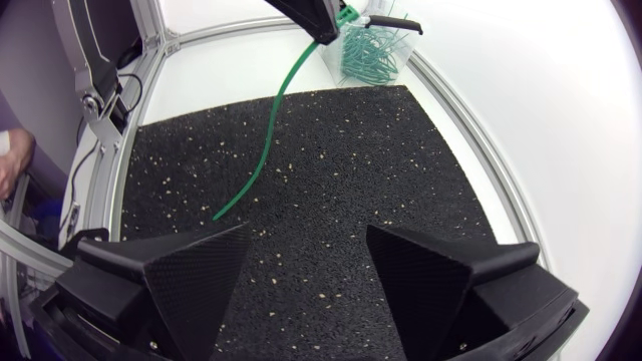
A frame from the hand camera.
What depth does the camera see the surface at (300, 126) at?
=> 14.8in or so.
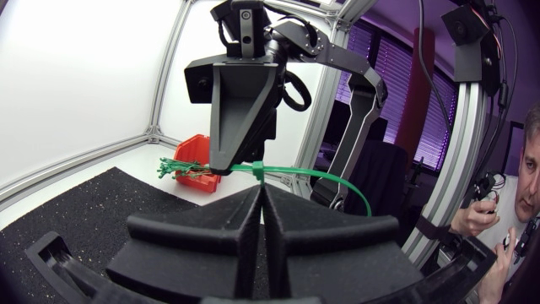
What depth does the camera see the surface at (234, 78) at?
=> 5.4in or so.
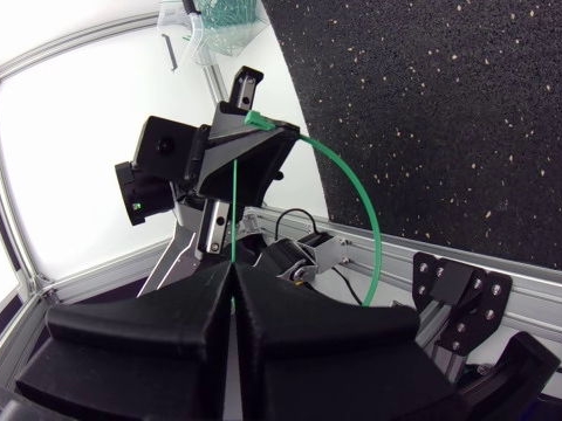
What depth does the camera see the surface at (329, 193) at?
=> 20.3in or so.
